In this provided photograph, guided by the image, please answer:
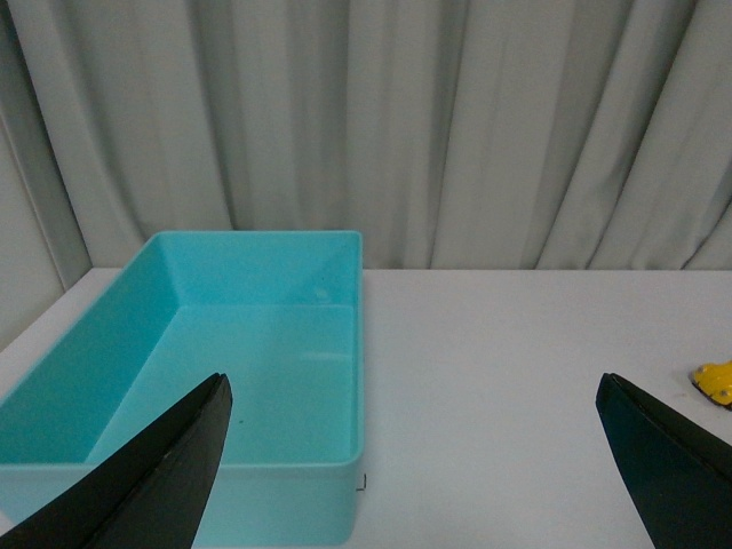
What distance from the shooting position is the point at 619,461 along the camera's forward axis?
9.3 cm

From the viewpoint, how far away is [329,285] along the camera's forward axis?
581 mm

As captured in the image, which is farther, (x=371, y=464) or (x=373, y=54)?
(x=373, y=54)

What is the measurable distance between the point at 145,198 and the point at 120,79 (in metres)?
0.145

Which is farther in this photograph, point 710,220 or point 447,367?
point 710,220

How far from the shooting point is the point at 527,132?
0.555 meters

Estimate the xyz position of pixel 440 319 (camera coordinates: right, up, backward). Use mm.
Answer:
(96, -49, -586)

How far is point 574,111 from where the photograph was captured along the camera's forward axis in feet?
1.832

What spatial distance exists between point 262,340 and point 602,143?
0.476 m

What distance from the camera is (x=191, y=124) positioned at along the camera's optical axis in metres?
0.532

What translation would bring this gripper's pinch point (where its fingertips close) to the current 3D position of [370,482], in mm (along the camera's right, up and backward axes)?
(-5, -142, -268)

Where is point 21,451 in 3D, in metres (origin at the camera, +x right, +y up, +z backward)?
(-0.244, -0.120, -0.320)

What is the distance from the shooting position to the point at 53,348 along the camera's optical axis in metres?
0.356

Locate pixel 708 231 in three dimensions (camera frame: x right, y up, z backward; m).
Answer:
(0.492, 0.071, -0.648)

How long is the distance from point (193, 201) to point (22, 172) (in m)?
0.190

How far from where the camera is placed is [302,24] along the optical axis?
19.38 inches

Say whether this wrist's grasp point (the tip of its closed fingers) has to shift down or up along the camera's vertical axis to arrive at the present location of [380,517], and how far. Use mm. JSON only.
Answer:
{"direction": "down", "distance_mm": 158}

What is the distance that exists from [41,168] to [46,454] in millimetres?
377

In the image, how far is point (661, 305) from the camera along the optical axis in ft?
2.056

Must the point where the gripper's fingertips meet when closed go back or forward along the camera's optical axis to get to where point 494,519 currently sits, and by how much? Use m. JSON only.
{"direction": "forward", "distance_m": 0.243}

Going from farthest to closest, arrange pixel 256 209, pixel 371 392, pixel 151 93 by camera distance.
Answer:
pixel 256 209, pixel 151 93, pixel 371 392

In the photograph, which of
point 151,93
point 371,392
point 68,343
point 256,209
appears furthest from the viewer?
point 256,209

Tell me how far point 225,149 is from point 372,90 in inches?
7.68

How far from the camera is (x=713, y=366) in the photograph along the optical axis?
0.458 meters

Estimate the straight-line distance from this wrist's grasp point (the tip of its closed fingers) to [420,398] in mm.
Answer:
364

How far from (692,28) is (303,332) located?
1.780 ft

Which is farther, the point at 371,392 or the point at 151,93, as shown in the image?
the point at 151,93
